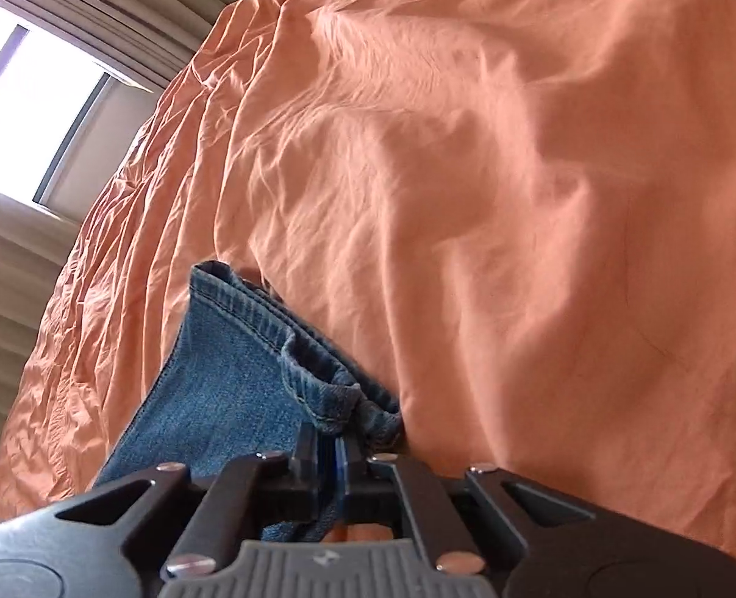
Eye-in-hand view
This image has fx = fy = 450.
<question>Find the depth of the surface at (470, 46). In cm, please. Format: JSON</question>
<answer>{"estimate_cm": 18.7}</answer>
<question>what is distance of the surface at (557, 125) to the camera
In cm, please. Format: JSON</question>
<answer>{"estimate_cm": 14.0}</answer>
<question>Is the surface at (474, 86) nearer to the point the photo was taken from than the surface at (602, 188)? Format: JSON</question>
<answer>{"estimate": false}</answer>
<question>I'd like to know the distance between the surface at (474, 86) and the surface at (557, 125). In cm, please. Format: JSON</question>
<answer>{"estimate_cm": 5.7}</answer>
